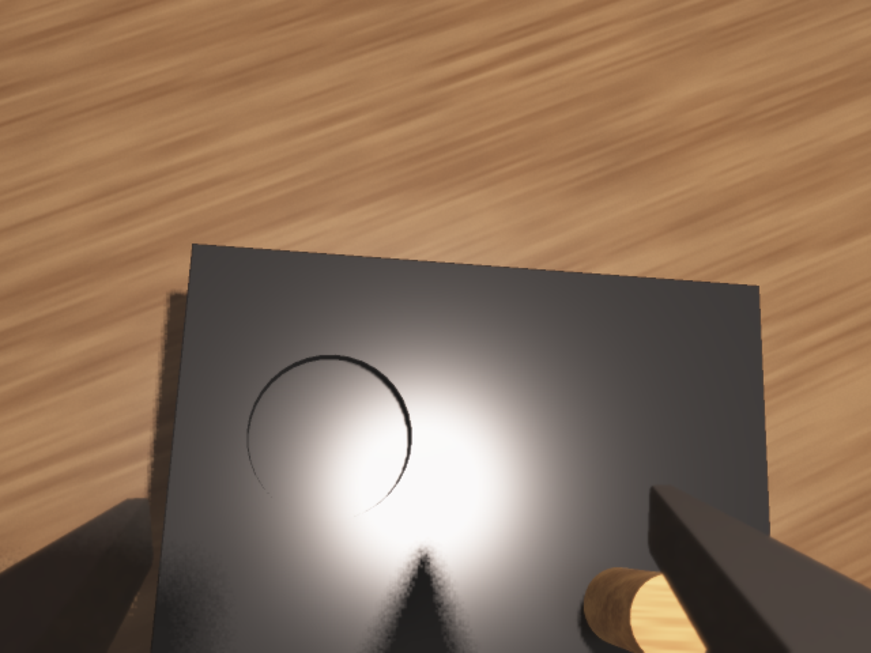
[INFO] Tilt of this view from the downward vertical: 15 degrees
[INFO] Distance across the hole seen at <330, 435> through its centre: 4.6 cm
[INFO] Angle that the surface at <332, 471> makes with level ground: 0 degrees
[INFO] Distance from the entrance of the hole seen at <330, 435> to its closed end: 0.8 cm
